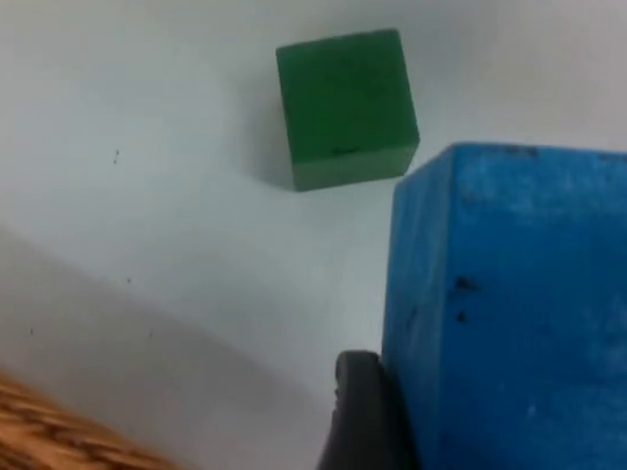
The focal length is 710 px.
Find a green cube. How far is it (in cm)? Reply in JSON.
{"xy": [348, 108], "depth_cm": 27.0}
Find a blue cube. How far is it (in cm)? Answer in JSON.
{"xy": [511, 296], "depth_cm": 8.1}
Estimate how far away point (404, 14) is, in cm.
33.2
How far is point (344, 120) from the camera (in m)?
0.269
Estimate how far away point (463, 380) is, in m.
0.083
